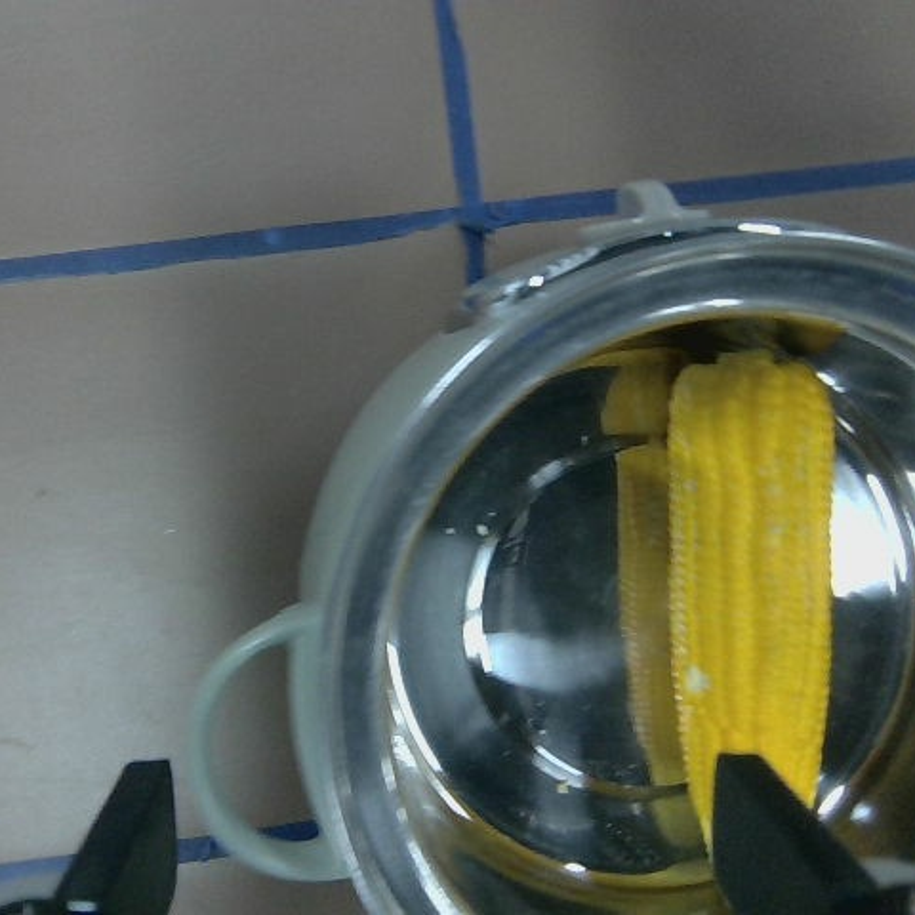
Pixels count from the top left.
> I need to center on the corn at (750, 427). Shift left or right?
Right
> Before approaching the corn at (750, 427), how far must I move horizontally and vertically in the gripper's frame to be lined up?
Right: 4.0 inches, up: 2.2 inches
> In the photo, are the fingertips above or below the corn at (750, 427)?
Below
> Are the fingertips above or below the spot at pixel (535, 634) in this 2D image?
Below
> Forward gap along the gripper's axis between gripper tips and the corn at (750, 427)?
4.3 inches
